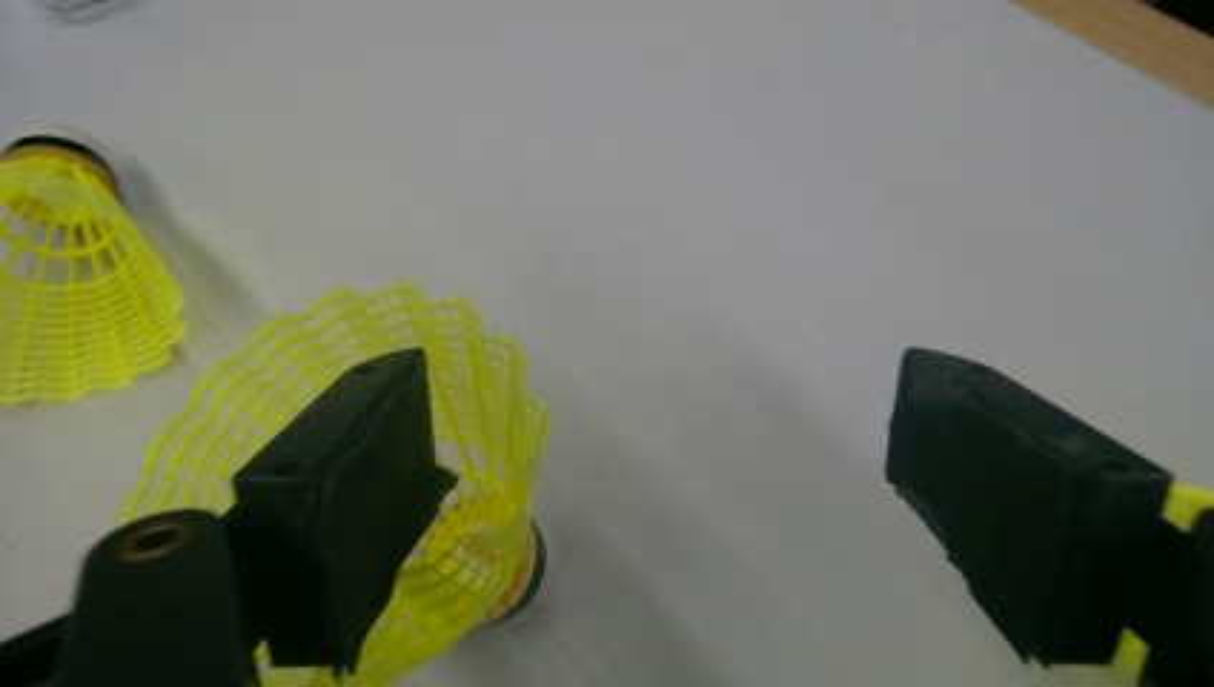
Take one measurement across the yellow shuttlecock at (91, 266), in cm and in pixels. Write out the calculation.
Actual span ≈ 6.9 cm
Edges: (91, 150), (91, 390)
Span in the image = 390 - 150 = 240 px
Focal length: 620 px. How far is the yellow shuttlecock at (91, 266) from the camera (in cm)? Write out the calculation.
Depth = focal length × actual span / span in the image = 620 × 6.9 / 240 = 17.8 cm
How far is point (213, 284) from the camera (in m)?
0.18
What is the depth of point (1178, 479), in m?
0.18
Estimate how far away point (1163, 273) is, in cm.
21.4
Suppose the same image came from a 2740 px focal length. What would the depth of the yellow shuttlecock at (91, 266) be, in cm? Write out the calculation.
Depth = focal length × actual span / span in the image = 2740 × 6.9 / 240 = 78.8 cm
